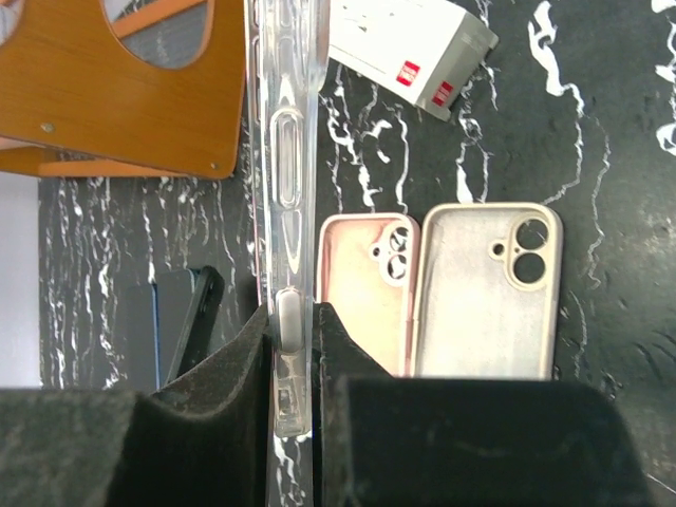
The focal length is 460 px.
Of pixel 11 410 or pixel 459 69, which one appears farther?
pixel 459 69

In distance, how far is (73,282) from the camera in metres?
0.648

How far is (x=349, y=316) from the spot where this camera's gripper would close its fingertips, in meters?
0.169

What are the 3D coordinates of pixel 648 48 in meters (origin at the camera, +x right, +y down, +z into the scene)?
(0.143, -0.095, 0.217)

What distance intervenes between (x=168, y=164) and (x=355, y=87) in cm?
16.0

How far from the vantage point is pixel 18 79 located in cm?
27.7

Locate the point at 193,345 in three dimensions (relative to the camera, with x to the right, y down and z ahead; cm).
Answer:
(-13.5, 8.6, 42.1)

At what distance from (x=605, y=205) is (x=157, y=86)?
1.023 feet

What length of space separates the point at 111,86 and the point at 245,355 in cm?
30.0

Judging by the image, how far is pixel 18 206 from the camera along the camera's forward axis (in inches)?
30.34

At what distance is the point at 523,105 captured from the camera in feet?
0.826

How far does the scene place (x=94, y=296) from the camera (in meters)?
0.595

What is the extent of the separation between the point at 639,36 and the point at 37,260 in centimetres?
88.3

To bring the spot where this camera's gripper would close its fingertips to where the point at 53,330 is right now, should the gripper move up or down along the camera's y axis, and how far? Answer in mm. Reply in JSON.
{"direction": "down", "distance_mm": 100}

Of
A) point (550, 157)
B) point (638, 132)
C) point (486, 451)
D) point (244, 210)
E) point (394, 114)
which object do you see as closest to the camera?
point (486, 451)

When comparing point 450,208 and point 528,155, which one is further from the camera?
point 450,208

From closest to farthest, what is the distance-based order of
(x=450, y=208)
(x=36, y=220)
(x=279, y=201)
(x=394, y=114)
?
(x=279, y=201) < (x=450, y=208) < (x=394, y=114) < (x=36, y=220)

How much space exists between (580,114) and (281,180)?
197 mm

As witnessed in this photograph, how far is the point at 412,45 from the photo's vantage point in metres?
0.259

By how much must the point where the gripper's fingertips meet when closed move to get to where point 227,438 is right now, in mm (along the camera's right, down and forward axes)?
(0, 4, -92)

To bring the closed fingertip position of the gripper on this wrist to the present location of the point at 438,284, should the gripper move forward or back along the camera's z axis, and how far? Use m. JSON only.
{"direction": "forward", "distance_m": 0.126}

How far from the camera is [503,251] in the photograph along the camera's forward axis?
25.3cm

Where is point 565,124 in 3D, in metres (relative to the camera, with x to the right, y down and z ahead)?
(0.116, -0.066, 0.237)

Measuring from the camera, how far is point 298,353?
119 mm

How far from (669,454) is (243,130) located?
36.6cm

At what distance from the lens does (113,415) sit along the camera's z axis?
3.2 centimetres

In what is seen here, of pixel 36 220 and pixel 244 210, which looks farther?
pixel 36 220
